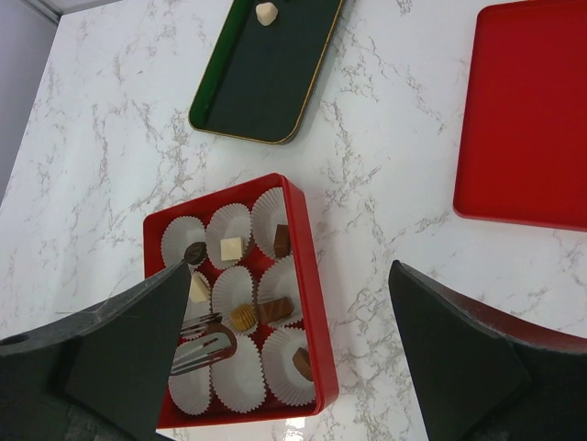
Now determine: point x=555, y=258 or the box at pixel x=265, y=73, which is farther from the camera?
the box at pixel x=265, y=73
